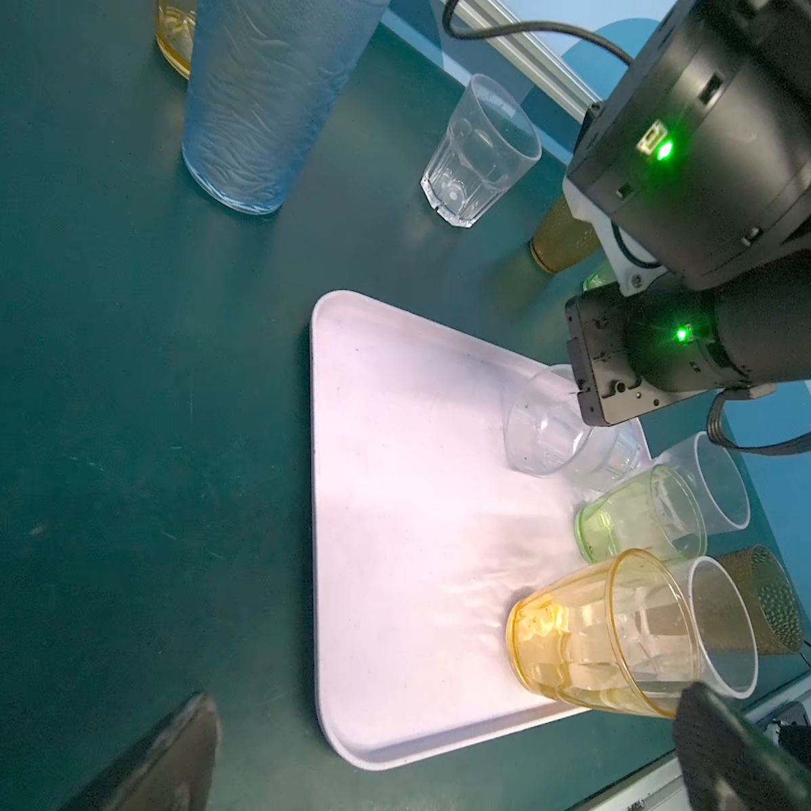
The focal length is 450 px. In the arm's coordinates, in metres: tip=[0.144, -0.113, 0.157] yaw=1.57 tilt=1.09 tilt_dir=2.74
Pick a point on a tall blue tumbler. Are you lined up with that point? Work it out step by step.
Tall blue tumbler: pixel (276, 52)
Spot straight below the gripper: (240, 707)
Offset right in the picture ~ -0.062 m, after correcting for the viewing angle (in raw pixels, the point is right of the landing spot)
Offset up in the picture ~ 0.253 m
Picture right, in the arm's axes = (cos(yaw), sin(yaw)) = (cos(1.57), sin(1.57)) = (0.001, 1.000)
Picture up, in the arm's axes = (-sin(yaw), cos(yaw)) = (-1.000, 0.001)
Move = offset right * picture right + offset up * picture up = -0.062 * (0.001, 1.000) + 0.253 * (-1.000, 0.001) = (-0.253, -0.062) m
Goal = tip + move = (0.144, -0.113) + (-0.253, -0.062) = (-0.109, -0.175) m
Length of the move = sqrt((-0.253)**2 + (-0.062)**2) = 0.260 m
Lined up (within 0.02 m)? 0.260 >= 0.02, so no
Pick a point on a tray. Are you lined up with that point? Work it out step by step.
Tray: pixel (443, 533)
Spot straight below the gripper: (240, 707)
Offset right in the picture ~ 0.107 m
Offset up in the picture ~ 0.091 m
Picture right, in the arm's axes = (cos(yaw), sin(yaw)) = (cos(1.57), sin(1.57)) = (0.001, 1.000)
Picture up, in the arm's axes = (-sin(yaw), cos(yaw)) = (-1.000, 0.001)
Move = offset right * picture right + offset up * picture up = 0.107 * (0.001, 1.000) + 0.091 * (-1.000, 0.001) = (-0.091, 0.107) m
Goal = tip + move = (0.144, -0.113) + (-0.091, 0.107) = (0.053, -0.006) m
Length of the move = sqrt((-0.091)**2 + 0.107**2) = 0.140 m
Lined up (within 0.02 m)? 0.140 >= 0.02, so no
